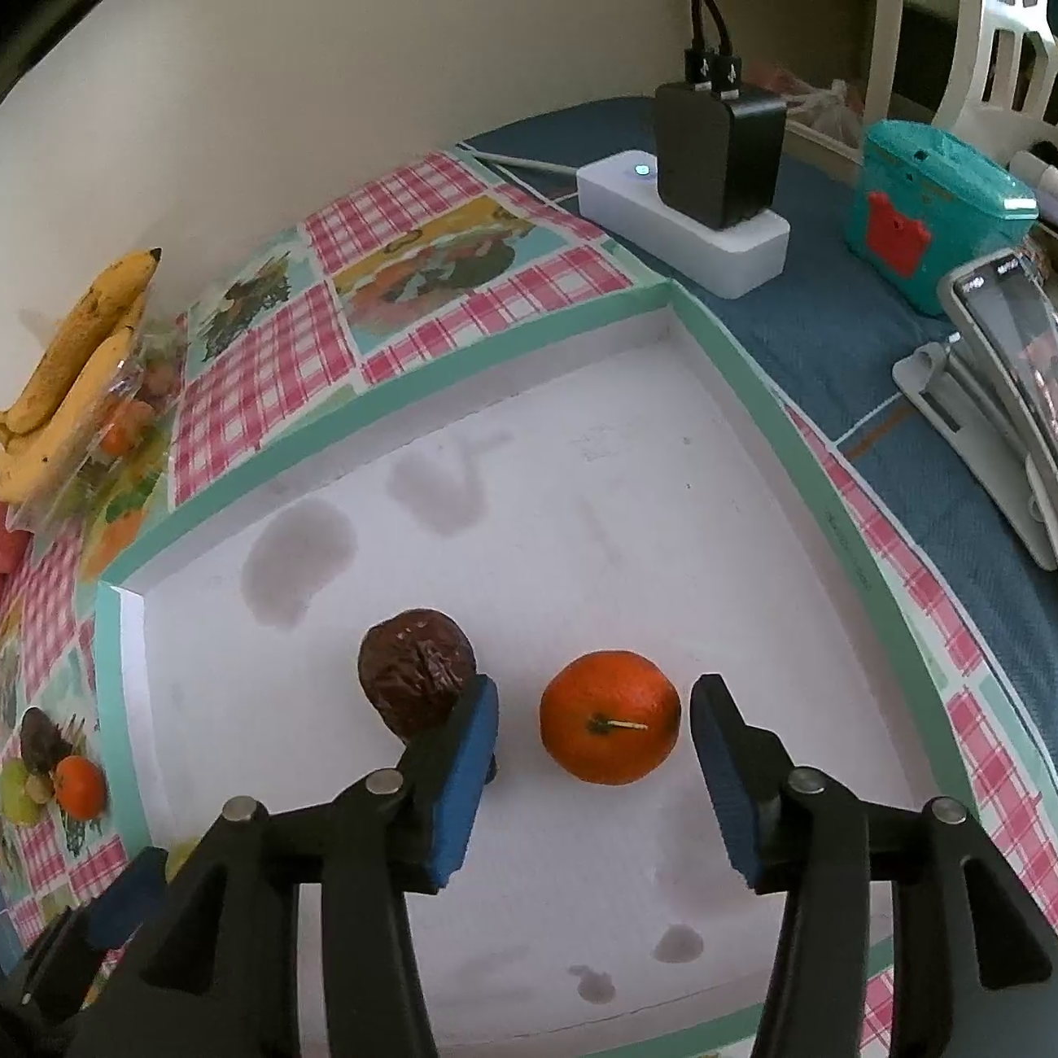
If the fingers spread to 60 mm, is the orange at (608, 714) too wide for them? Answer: no
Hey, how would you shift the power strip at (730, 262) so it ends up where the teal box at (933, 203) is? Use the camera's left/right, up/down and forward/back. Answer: right: 93 mm; up: 28 mm; back: 47 mm
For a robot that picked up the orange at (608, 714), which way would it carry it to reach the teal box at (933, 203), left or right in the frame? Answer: right
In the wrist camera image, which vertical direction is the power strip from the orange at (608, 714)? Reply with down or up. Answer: up
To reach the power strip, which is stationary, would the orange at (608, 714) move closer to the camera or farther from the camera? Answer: farther
